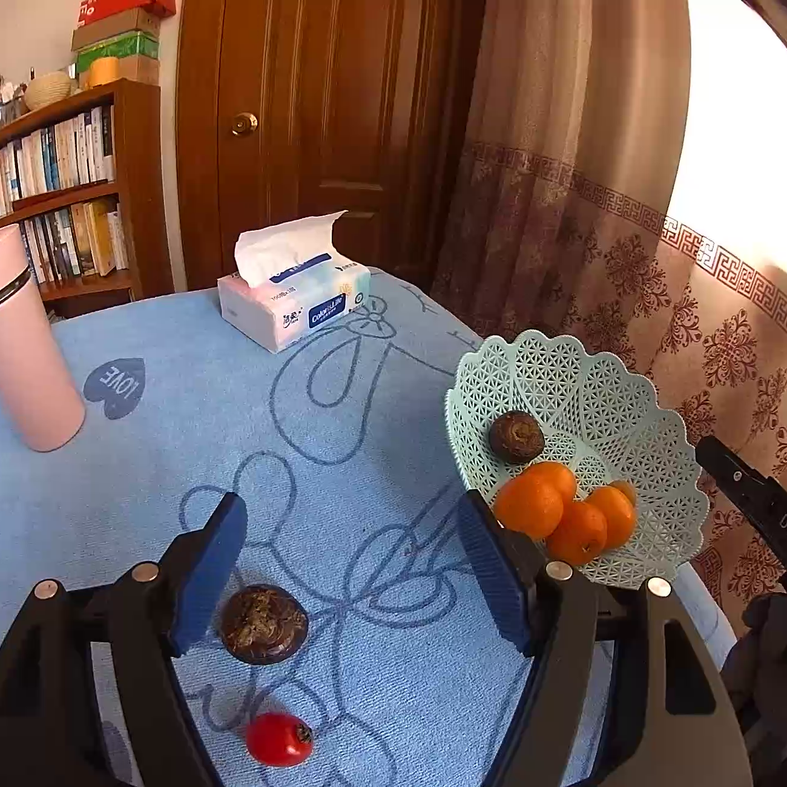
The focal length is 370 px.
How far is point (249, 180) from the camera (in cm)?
89.7
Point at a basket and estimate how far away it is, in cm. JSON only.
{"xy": [602, 422], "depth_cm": 26.7}
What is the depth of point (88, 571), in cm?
16.1
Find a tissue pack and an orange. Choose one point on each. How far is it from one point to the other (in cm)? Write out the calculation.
Tissue pack: pixel (302, 299), depth ≈ 31.4 cm
Orange: pixel (579, 539), depth ≈ 17.0 cm
Gap in the image plane ≈ 23.7 cm
Depth gap = 31.4 - 17.0 = 14.4 cm
Straight-line distance = √(gap in the image plane² + depth gap²) = √(23.7² + 14.4²) = 27.7 cm
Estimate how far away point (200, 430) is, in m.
0.250
